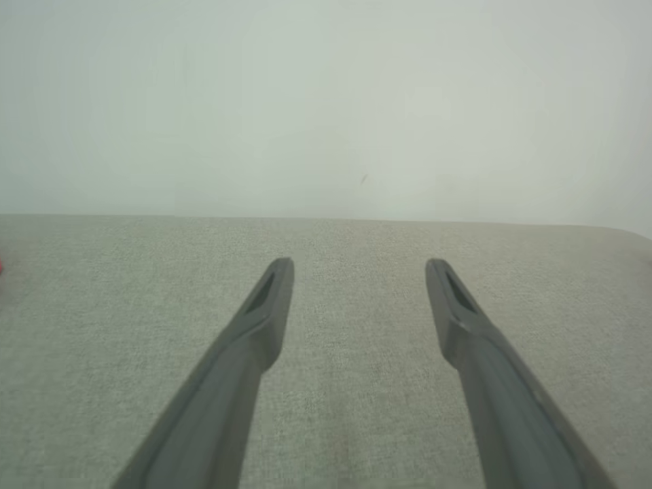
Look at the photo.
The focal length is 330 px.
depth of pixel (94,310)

About 21.5 centimetres

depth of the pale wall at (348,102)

About 50.4 centimetres

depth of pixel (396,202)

About 60.1 centimetres

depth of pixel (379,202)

About 59.4 centimetres

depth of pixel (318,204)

About 57.4 centimetres

